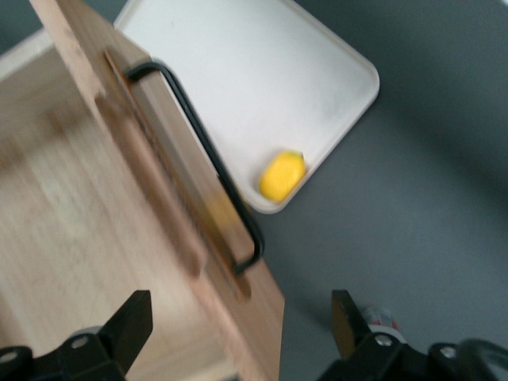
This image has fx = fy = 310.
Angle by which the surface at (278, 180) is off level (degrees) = 5
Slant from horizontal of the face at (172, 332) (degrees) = 4
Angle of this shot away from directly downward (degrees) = 11
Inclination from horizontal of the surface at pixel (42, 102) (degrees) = 85
